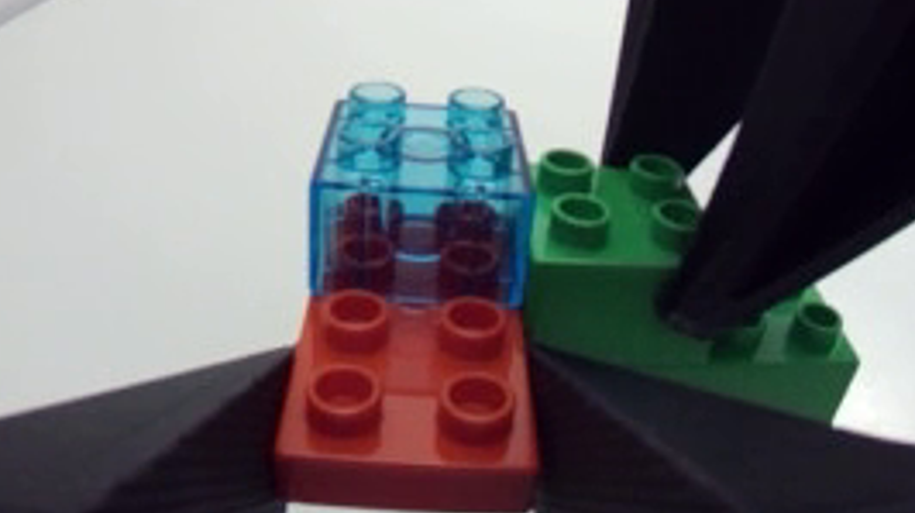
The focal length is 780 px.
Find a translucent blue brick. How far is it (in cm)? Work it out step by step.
Location: (421, 180)
Edges: (311, 190), (531, 197)
Size in the image = √((531 − 311)² + (197 − 190)²) = 220 px
Real size ≈ 3.1 cm
Distance from the camera = focal length × real size ÷ size in the image = 780 × 3.1 ÷ 220 = 11.0 cm
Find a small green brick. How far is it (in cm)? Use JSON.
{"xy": [614, 211], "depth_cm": 12.0}
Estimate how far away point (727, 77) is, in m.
0.128
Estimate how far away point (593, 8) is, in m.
0.462
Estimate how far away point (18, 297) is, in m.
0.340
